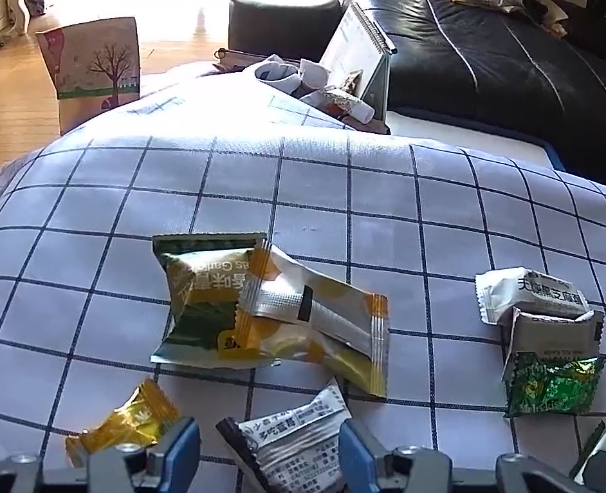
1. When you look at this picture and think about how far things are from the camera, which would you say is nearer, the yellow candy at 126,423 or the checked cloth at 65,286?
yellow candy
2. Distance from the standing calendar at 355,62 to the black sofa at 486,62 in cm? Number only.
56.8
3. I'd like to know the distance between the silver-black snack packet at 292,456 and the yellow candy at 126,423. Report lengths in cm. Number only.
6.2
